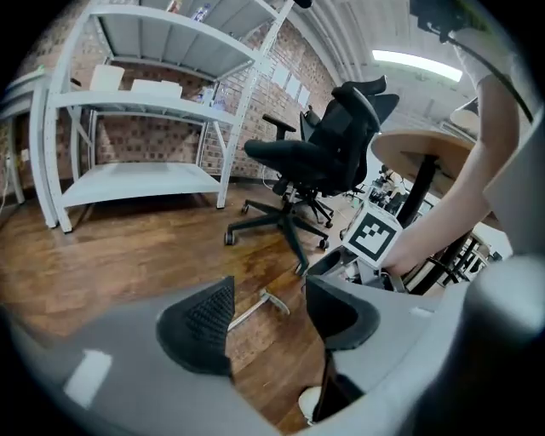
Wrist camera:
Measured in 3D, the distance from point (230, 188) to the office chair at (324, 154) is 113.8 cm.
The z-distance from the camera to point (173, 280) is 35.2 cm.
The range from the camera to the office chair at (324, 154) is 38.6 cm.
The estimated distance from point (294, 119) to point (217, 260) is 211.5 cm.
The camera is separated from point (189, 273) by 40.2 cm.
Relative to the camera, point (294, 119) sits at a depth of 167.3 cm.
